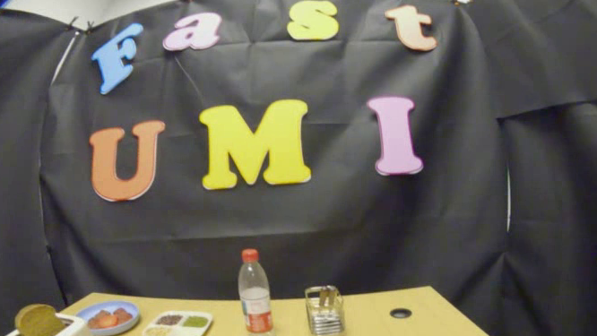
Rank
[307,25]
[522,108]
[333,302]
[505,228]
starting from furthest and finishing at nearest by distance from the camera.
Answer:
[307,25]
[505,228]
[522,108]
[333,302]

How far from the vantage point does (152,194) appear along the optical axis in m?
0.897

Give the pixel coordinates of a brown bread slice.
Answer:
(38, 324)

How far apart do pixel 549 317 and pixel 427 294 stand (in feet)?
1.406

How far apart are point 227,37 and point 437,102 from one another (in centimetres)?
80.5

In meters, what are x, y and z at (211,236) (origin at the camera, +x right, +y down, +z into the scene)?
(-0.289, 0.242, 0.883)

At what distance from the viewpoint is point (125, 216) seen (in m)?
0.874

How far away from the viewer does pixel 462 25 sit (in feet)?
2.946

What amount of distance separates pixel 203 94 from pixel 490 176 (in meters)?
1.030

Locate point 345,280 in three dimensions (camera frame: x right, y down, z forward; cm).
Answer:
(14.9, 42.1, 86.9)

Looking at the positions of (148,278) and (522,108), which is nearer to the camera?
(522,108)

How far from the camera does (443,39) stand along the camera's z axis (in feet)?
2.980

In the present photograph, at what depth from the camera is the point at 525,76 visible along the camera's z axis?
674mm

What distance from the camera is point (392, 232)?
890 millimetres

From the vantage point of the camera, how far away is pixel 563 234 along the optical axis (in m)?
0.532

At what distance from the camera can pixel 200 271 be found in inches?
33.85

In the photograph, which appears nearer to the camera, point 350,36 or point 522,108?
point 522,108

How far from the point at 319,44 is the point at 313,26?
0.327ft
